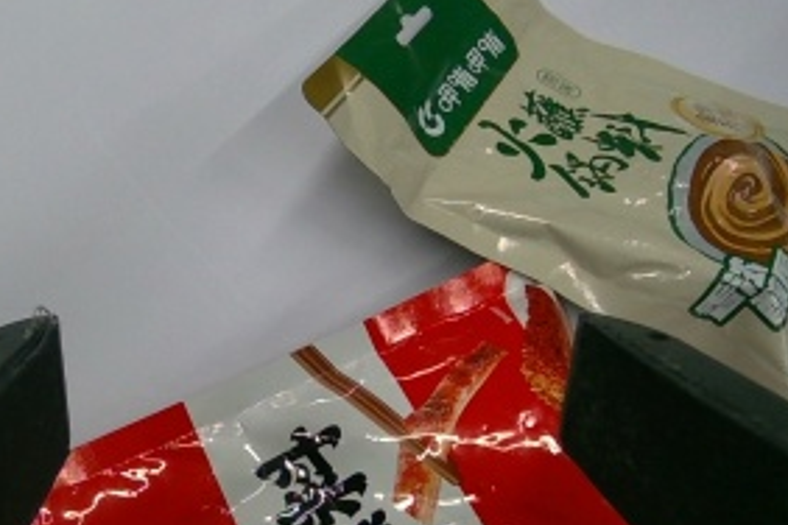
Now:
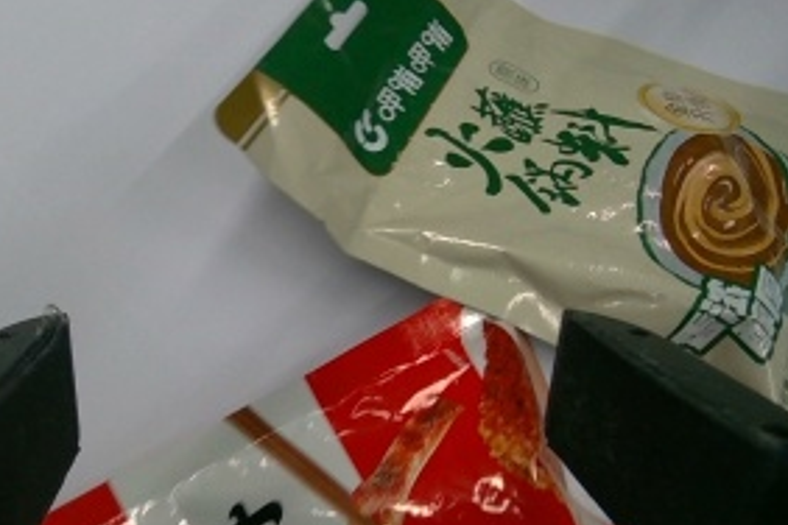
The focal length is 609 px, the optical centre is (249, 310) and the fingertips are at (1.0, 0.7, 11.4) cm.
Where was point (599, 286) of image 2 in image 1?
[632, 258]
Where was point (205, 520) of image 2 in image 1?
[268, 441]
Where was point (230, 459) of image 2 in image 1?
[293, 390]
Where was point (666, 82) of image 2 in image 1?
[698, 97]
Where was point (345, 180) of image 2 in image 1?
[409, 156]
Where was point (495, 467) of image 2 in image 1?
[536, 401]
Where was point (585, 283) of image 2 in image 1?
[619, 255]
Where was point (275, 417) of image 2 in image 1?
[335, 356]
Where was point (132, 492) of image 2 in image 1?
[202, 414]
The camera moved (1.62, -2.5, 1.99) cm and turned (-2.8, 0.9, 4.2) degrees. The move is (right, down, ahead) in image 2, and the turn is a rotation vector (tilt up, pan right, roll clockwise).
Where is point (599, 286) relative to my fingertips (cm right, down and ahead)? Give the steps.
Match in image 1: (632, 258)
Lens distortion: small
With the camera's turn undone = (632, 258) rotated by (2.8, -0.9, -4.2) degrees = (615, 201)
Parallax in y = 201 - 286 = -85 px
Pixels from centre = 201 - 310 = -109 px
Depth = (focal length * move down - pixels from centre * move ahead) / parallax = (609 * (-2.5) - (-109) * 1.99) / (-85) = (-1522.5 - (-216.91)) / (-85) = -1305.59 / (-85) = 15.4 cm
Right of the camera = (x - centre x) * depth / focal length = (599 - 249) * 15.4 / 609 = 8.9 cm
Down from the camera = (y - centre y) * depth / focal length = (286 - 310) * 15.4 / 609 = -0.6 cm
Offset = (right, down, depth) - fingertips = (8.9, -0.6, 15.4) - (1.0, 0.7, 11.4) = (7.9, -1.3, 4.0) cm
Between the fingers? no
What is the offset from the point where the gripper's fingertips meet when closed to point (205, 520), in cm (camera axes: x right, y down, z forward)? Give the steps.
Match in image 1: (268, 441)
Lens distortion: small
With the camera's turn undone = (268, 441) rotated by (2.8, -0.9, -4.2) degrees = (267, 409)
Parallax in y = 409 - 520 = -111 px
Pixels from centre = 409 - 310 = 99 px
Depth = (focal length * move down - pixels from centre * move ahead) / parallax = (609 * (-2.5) - 99 * 1.99) / (-111) = (-1522.5 - 197.01) / (-111) = -1719.51 / (-111) = 15.5 cm
Right of the camera = (x - centre x) * depth / focal length = (205 - 249) * 15.5 / 609 = -1.1 cm
Down from the camera = (y - centre y) * depth / focal length = (520 - 310) * 15.5 / 609 = 5.3 cm
Offset = (right, down, depth) - fingertips = (-1.1, 5.3, 15.5) - (1.0, 0.7, 11.4) = (-2.1, 4.6, 4.1) cm
Between the fingers? no
